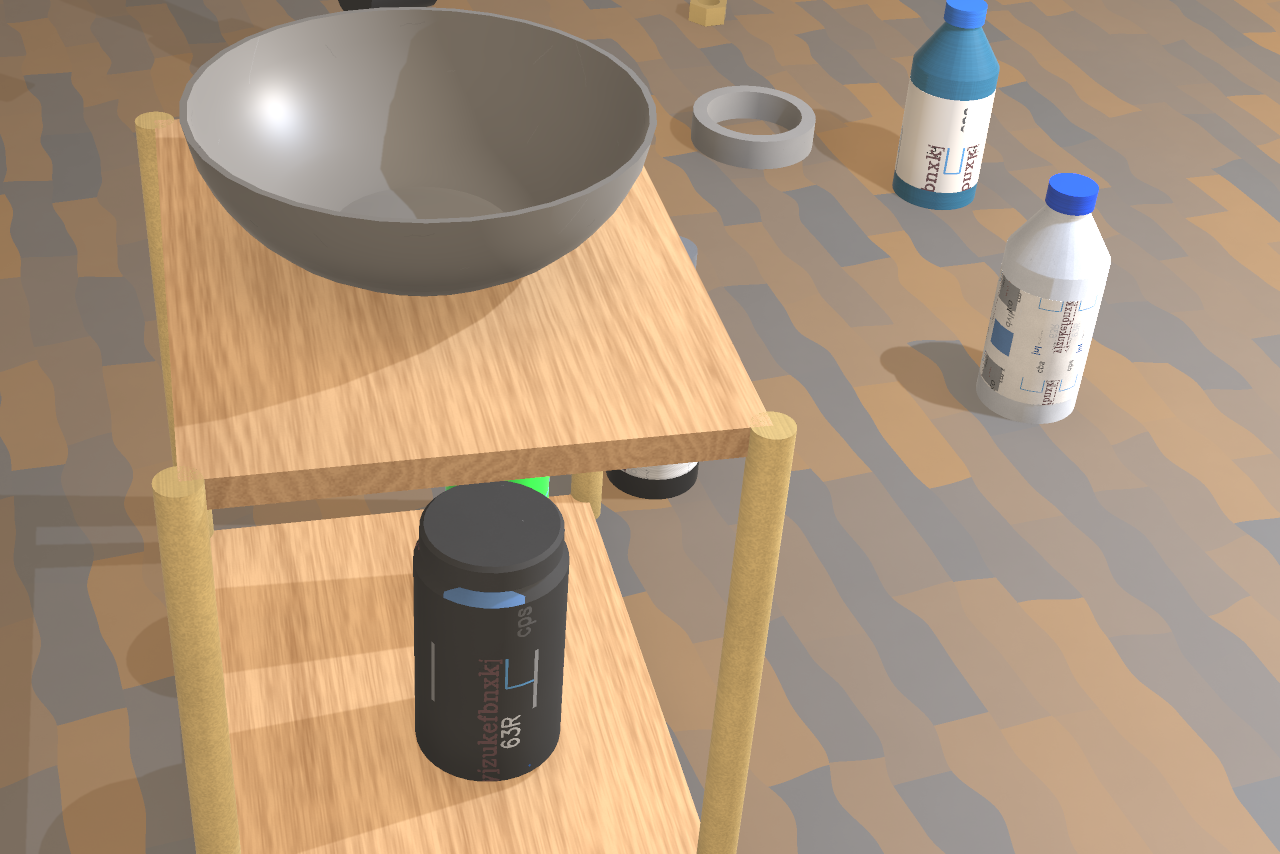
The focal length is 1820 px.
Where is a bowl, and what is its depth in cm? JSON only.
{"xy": [418, 144], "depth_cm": 83.0}
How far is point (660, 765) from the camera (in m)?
0.891
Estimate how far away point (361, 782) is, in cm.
87.0
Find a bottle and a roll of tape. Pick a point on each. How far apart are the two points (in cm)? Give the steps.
Bottle: at (947, 111), depth ≈ 134.1 cm
Roll of tape: at (748, 144), depth ≈ 141.1 cm
Difference across the image ≈ 14.3 cm
Depth difference = 141.1 − 134.1 = 7.0 cm
Total distance = √(difference across the image² + depth difference²) = √(14.3² + 7.0²) = 15.9 cm
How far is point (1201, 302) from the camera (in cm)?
130.4
